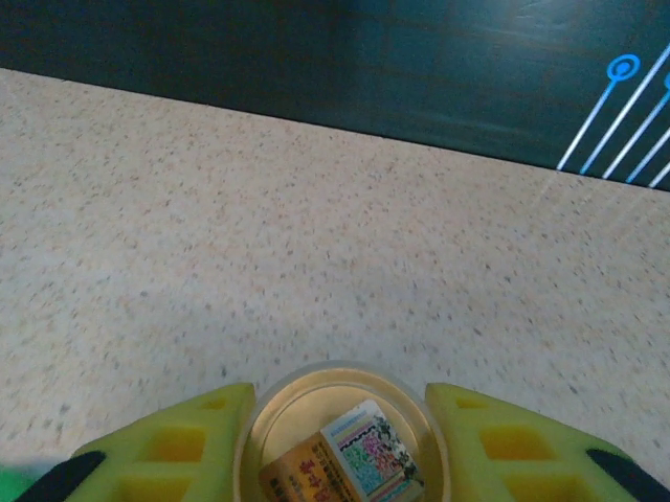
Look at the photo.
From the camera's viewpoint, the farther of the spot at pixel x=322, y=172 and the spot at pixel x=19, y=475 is the spot at pixel x=322, y=172.
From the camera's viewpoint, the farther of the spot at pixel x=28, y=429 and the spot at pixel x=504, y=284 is the spot at pixel x=504, y=284.
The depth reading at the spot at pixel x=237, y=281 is 251 mm.
